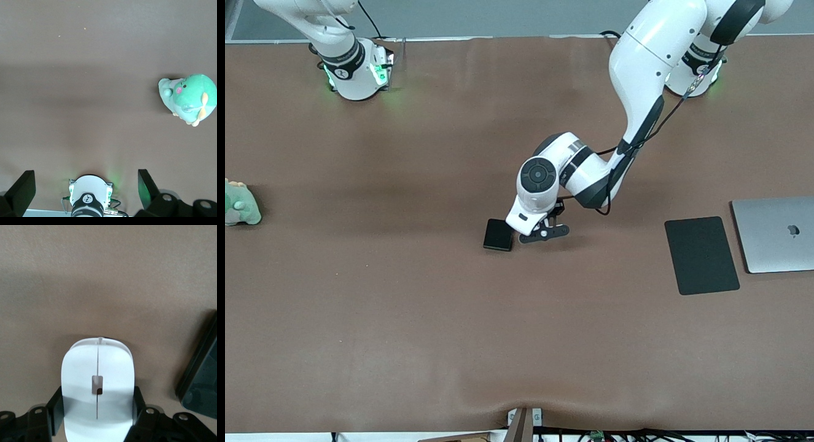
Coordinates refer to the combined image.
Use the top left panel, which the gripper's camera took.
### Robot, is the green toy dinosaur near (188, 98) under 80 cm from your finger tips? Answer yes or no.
yes

